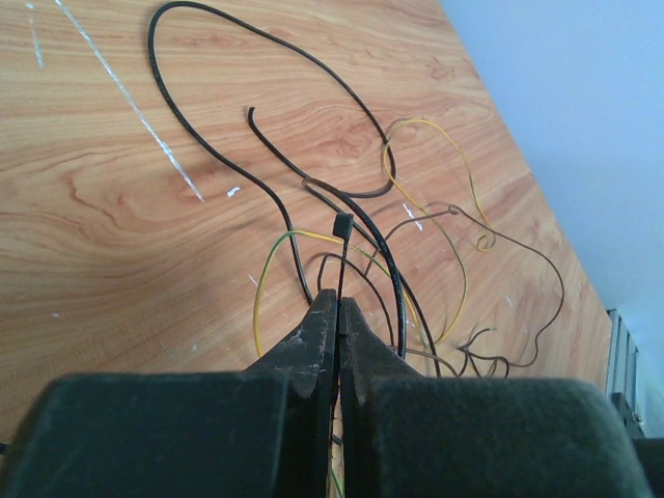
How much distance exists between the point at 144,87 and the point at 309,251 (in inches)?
4.48

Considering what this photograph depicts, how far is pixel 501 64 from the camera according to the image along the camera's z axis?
2.064 ft

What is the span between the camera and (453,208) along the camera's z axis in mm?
373

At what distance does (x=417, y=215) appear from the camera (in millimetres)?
322

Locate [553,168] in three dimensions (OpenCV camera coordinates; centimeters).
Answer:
(34.2, -13.4, 63.9)

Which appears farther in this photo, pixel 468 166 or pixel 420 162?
pixel 468 166

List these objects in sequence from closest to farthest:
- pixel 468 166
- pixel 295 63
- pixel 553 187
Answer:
1. pixel 295 63
2. pixel 468 166
3. pixel 553 187

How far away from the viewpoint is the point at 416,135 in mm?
373

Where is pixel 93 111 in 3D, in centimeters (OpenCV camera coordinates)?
(-10.3, -5.9, 16.8)

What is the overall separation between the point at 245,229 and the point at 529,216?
43.4cm

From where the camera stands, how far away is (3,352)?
0.397ft

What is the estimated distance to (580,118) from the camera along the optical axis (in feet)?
1.958

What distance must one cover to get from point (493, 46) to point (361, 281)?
0.561 meters

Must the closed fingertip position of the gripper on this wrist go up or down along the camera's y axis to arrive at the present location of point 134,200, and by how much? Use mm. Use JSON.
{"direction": "up", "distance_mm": 40}

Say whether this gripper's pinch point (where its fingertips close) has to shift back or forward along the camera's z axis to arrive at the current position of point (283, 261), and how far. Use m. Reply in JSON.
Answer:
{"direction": "forward", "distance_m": 0.061}

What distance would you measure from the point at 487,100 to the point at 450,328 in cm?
41.9

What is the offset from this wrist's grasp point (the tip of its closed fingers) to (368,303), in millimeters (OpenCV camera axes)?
(19, 12, 94)

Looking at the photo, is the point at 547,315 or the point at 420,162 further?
the point at 547,315

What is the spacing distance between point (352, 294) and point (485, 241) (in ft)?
0.692

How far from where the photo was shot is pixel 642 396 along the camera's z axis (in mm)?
582

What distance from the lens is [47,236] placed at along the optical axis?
0.458 feet

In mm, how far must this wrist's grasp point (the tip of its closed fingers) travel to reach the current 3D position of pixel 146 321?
72

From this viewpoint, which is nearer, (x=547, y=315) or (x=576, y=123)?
(x=547, y=315)

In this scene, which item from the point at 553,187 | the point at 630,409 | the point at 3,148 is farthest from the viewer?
the point at 553,187

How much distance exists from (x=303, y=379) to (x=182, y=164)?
14.8cm

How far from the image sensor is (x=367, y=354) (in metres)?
0.089

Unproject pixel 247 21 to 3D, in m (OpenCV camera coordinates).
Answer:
(-0.060, -0.151, 0.263)
